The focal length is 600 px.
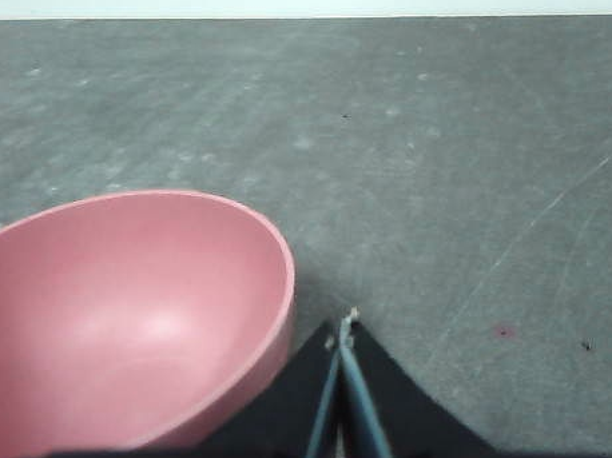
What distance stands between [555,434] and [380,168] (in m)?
0.234

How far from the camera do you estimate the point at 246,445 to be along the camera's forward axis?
8.1cm

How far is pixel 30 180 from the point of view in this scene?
0.468 metres

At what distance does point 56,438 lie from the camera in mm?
261

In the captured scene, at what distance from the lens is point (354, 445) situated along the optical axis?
0.106 metres

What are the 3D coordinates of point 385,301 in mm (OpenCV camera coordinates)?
(42, 38, 317)

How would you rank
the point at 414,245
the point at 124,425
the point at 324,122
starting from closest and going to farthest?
the point at 124,425 → the point at 414,245 → the point at 324,122

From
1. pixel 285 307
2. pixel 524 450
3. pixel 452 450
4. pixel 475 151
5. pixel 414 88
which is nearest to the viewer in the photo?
pixel 452 450

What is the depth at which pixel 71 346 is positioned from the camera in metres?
0.287

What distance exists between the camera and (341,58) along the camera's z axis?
0.632 metres

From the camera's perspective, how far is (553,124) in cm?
46.1

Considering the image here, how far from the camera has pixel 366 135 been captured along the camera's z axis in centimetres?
47.7

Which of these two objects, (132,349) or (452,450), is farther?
(132,349)

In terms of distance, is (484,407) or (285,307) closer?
(285,307)

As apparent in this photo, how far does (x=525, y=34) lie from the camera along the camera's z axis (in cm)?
63.9

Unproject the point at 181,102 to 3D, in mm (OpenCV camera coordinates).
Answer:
(-116, -119, 568)

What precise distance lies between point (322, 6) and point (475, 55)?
23.9 cm

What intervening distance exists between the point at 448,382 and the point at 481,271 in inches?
3.19

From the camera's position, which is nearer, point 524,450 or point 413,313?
point 524,450

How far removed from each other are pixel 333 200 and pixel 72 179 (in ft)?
0.661

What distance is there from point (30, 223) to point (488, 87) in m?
0.403

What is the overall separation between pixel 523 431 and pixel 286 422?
0.624ft

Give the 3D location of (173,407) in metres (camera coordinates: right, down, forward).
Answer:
(-0.058, 0.078, 0.269)
